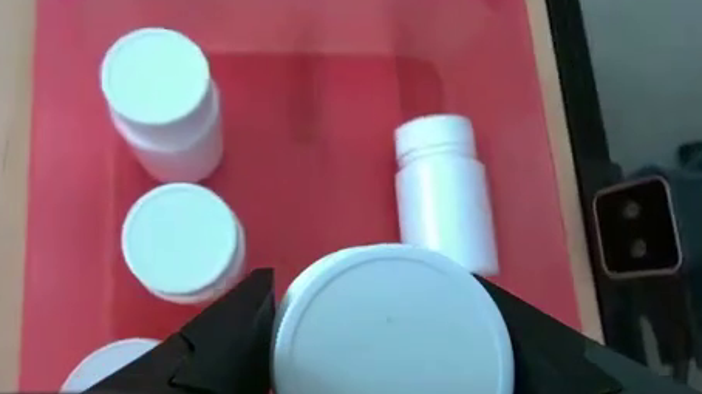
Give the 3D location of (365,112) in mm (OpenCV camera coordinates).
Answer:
(7, -44, 261)

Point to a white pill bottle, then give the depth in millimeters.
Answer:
(393,363), 72 millimeters

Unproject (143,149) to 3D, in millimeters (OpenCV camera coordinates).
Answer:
(-77, -18, 183)

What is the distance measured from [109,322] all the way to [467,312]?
7.38 inches

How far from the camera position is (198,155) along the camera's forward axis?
19.4 centimetres

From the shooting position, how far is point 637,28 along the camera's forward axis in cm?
144.3

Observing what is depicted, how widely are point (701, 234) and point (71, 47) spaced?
0.269 m

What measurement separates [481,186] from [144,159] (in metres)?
0.142

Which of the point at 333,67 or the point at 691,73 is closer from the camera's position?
the point at 333,67

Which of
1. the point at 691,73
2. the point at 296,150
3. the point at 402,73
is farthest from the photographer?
the point at 691,73

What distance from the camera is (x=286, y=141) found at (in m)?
0.249

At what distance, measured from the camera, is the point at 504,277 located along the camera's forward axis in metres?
0.224

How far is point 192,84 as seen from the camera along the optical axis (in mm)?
170

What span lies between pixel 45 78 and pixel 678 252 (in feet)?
0.847

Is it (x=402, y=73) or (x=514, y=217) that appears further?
(x=402, y=73)

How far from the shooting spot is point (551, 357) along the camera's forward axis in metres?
0.071

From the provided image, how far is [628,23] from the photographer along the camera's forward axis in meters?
1.442

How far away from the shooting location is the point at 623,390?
0.061 m
